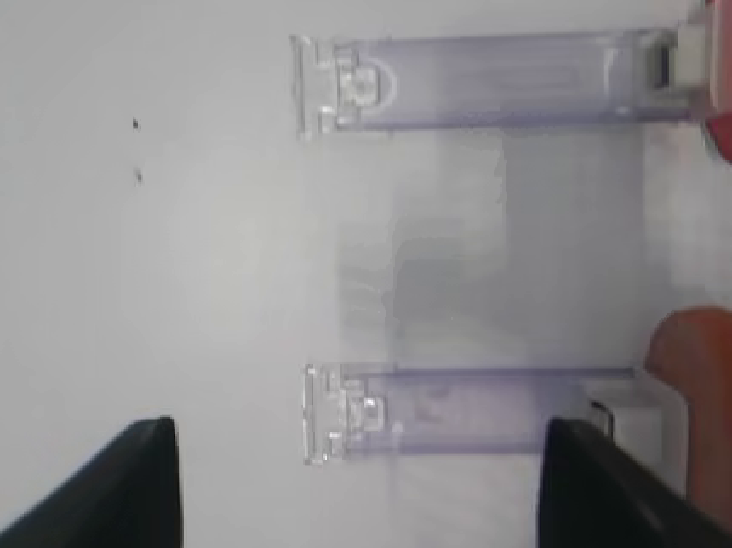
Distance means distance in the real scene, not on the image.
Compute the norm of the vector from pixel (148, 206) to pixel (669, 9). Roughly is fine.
Close to 0.21 m.
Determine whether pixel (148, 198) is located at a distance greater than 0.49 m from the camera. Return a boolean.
false
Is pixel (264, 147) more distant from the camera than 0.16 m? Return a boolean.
true
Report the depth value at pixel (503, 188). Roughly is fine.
The camera is 0.32 m from pixel (503, 188).
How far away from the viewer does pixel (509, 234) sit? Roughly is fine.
About 0.32 m.
